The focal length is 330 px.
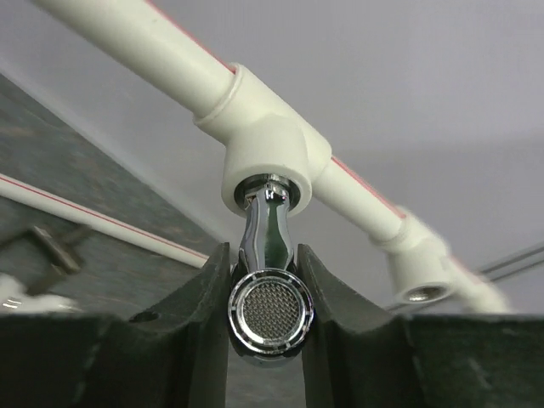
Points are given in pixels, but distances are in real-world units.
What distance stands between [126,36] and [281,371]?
2.041 ft

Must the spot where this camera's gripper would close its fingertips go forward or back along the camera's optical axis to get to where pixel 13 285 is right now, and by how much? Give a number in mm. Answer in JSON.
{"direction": "forward", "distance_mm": 198}

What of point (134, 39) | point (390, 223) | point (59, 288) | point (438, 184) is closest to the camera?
point (134, 39)

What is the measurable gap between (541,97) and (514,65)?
0.227 ft

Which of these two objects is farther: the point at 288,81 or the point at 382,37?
the point at 288,81

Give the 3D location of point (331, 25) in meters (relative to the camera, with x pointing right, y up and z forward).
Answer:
(0.084, 0.246, 0.452)

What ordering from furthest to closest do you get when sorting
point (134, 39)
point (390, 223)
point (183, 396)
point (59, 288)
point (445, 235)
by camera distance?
point (445, 235) → point (59, 288) → point (390, 223) → point (134, 39) → point (183, 396)

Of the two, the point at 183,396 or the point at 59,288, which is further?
the point at 59,288

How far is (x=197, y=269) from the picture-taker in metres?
0.592

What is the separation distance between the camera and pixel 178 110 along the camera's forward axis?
0.549 meters

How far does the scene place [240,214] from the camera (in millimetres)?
146

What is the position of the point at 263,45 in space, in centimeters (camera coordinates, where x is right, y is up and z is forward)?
(-1.1, 23.0, 47.7)

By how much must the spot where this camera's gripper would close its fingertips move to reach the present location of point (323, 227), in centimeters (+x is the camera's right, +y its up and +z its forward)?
(10.9, -2.5, 52.2)

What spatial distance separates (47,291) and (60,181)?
6.82 inches

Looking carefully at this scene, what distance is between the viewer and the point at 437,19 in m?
0.433

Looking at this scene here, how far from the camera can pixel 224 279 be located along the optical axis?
0.104 meters

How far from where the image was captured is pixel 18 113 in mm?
494

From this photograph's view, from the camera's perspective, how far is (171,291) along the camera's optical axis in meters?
0.531

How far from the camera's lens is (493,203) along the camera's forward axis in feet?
1.949

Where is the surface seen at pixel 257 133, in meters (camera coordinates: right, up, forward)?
(-0.005, 0.030, 0.138)

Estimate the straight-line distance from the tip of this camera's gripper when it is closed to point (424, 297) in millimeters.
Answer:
142

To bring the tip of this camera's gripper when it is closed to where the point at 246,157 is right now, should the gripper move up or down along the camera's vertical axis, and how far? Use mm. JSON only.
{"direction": "up", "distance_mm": 40}

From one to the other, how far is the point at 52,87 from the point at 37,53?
0.168ft

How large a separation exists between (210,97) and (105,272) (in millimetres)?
417

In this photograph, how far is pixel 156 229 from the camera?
57.2cm

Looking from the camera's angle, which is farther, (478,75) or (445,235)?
(445,235)

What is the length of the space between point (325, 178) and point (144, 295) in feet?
1.345
